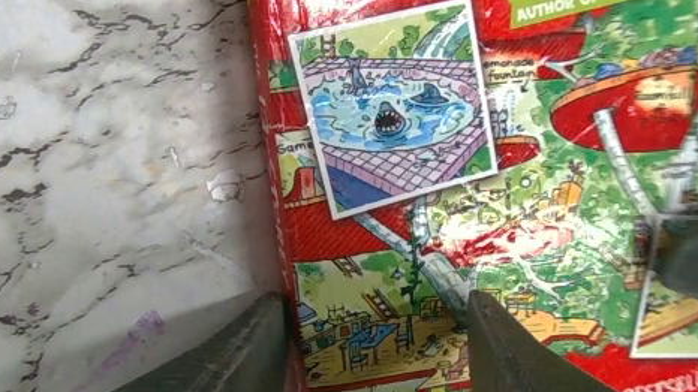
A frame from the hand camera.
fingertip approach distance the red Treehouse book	38mm
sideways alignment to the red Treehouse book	37mm right
